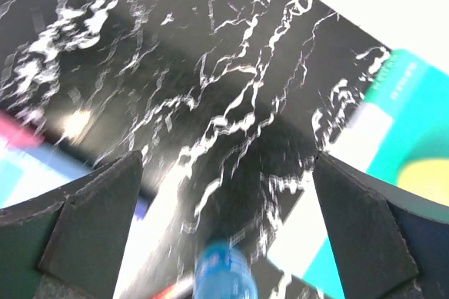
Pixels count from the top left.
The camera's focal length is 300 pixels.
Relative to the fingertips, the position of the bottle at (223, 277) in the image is lower.
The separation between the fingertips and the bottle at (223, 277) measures 204 millimeters.
